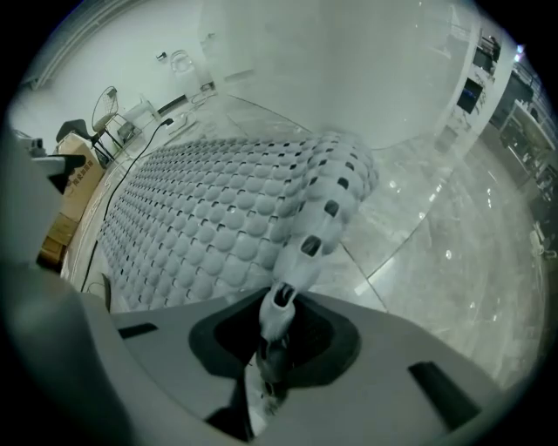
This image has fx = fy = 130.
Input: What is the depth value of pixel (190, 200)?
Output: 0.174 m.
Input: camera to pixel (290, 201) distance pls
Output: 0.149 m.
Input: Pixel (384, 216) is it farther from camera than pixel (318, 114)?
Output: No.
